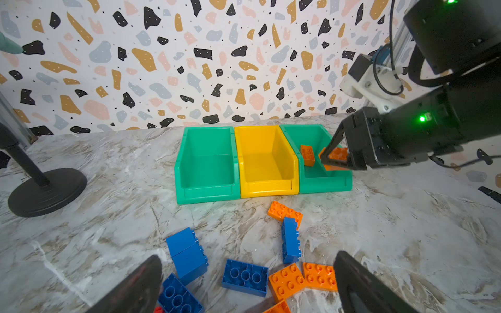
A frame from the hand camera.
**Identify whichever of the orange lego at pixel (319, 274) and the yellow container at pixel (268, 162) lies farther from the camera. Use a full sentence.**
Ranking the orange lego at pixel (319, 274) and the yellow container at pixel (268, 162) by depth, the farther comes out as the yellow container.

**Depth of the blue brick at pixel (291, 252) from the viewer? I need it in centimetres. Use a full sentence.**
The blue brick at pixel (291, 252) appears at a camera distance of 26.6cm.

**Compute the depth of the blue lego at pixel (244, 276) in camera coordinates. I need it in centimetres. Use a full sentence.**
In camera coordinates, the blue lego at pixel (244, 276) has a depth of 25.3cm.

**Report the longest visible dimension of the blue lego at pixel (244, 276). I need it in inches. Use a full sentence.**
In real life, the blue lego at pixel (244, 276) is about 2.5in long.

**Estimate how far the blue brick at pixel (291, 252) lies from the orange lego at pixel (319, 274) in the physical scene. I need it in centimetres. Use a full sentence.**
As the crow flies, the orange lego at pixel (319, 274) to the blue brick at pixel (291, 252) is 5.2cm.

